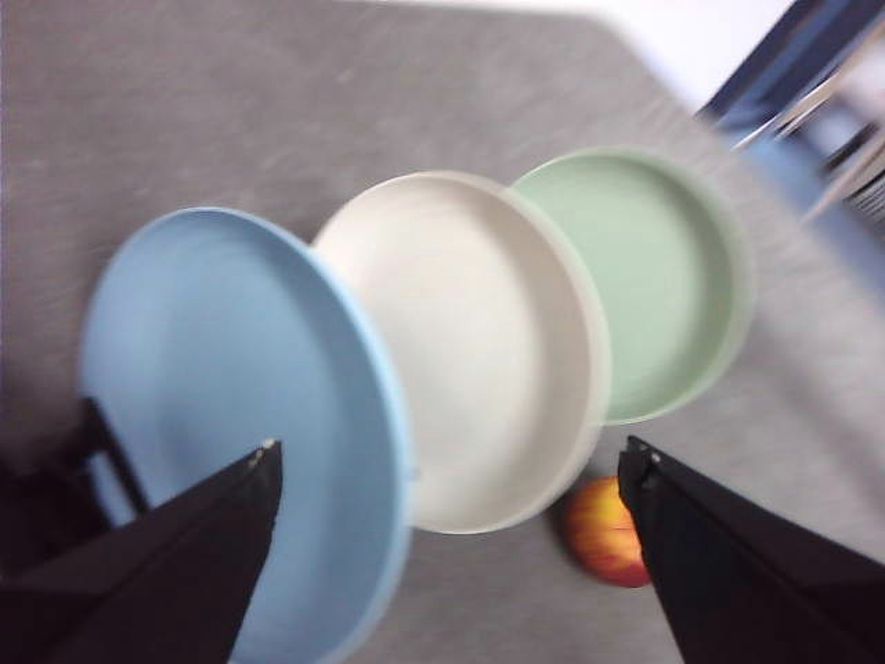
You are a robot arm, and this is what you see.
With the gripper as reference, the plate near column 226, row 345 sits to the left.
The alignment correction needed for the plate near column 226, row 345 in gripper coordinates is 10.7cm to the left and 3.7cm down.
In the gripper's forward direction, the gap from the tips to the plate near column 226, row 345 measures 16.0cm.
